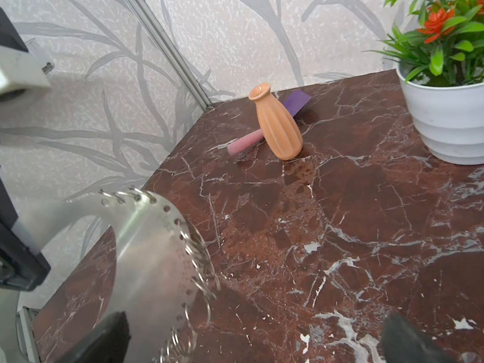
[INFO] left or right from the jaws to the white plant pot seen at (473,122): Right.
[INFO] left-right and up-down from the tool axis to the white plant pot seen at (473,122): 0.214m right / 0.021m up.
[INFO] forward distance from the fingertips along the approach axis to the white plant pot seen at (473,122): 0.177m.
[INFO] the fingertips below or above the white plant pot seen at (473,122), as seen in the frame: Below.
